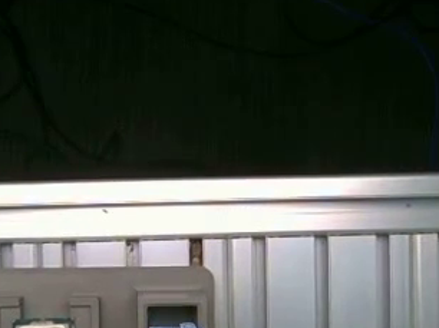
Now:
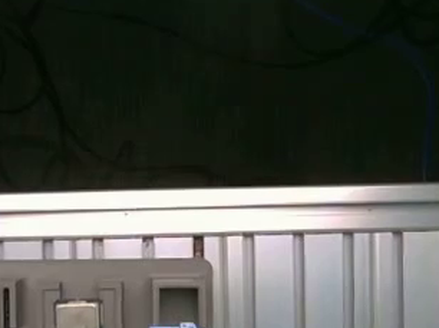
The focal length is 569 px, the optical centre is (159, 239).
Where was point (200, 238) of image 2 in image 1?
[198, 241]
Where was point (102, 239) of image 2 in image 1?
[75, 243]
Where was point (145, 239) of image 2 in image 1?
[129, 243]
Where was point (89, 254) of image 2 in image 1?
[59, 261]
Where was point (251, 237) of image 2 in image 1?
[262, 239]
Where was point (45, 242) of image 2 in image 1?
[2, 246]
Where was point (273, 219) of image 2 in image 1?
[289, 218]
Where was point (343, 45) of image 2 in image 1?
[345, 32]
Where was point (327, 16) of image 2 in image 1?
[328, 2]
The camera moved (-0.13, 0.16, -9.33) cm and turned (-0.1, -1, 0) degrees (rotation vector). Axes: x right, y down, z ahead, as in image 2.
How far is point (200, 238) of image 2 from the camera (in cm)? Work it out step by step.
Same point in image 1: (198, 241)
Lens distortion: small
With the camera's turn undone = (198, 241) rotated by (0.1, 1, 0) degrees = (208, 240)
Parallax in x = 208 − 200 = 8 px, too small to triangulate
Depth ≈ 45.5 cm
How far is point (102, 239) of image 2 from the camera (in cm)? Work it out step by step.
Same point in image 1: (75, 243)
Lens distortion: small
With the camera's turn undone = (75, 243) rotated by (0.1, 1, 0) degrees = (85, 242)
Parallax in x = 85 − 102 = -17 px
Pixels from centre = 85 − 159 = -74 px
Depth = (focal length × move right − pixels from centre × move ahead) / parallax = (569 × (-0.13) − (-74) × (-9.33)) / (-17) = (-73.97 − 690.42) / (-17) = -764.39 / (-17) = 45.0 cm
